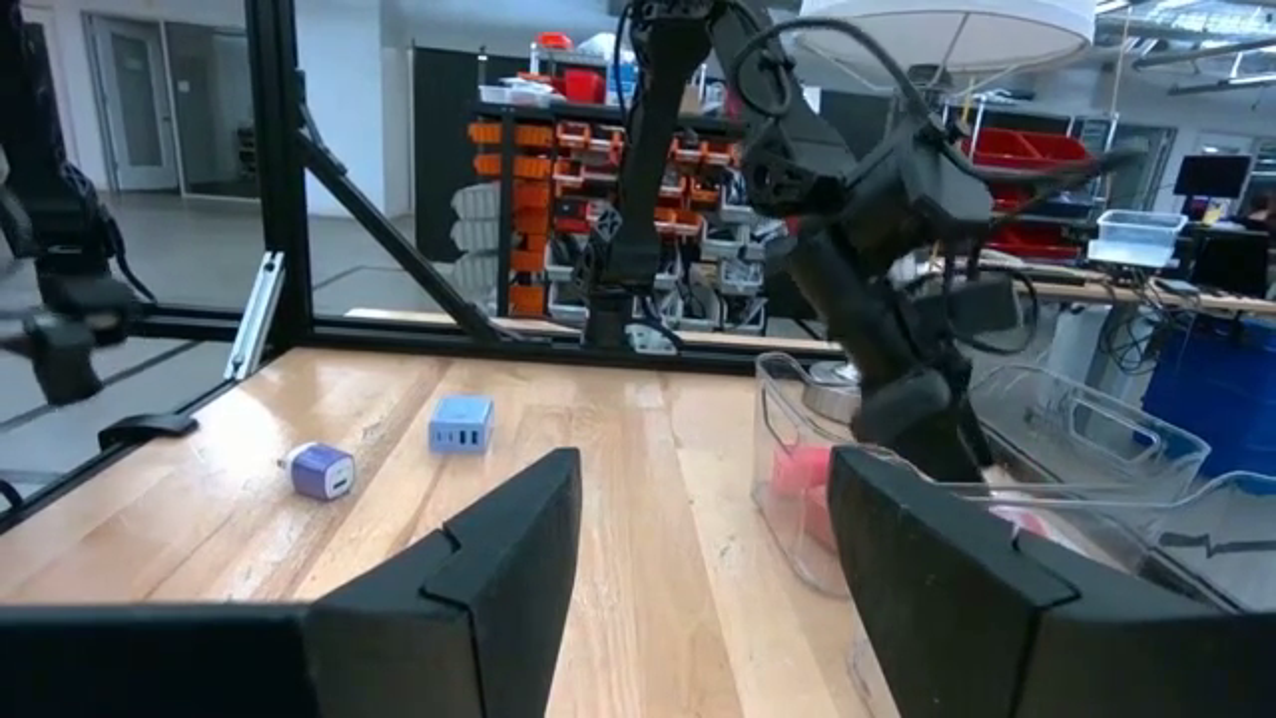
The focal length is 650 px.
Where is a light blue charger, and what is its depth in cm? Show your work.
Location: (463, 419)
Endpoints: (429, 423), (493, 423)
Size in pixels = 493 - 429 = 64 px
Physical size ≈ 5.0 cm
Depth = focal length · physical size / size in pixels = 650 · 5.0 / 64 = 50.8 cm
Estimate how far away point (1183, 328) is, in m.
2.609
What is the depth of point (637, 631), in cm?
34.9
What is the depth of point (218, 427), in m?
0.525
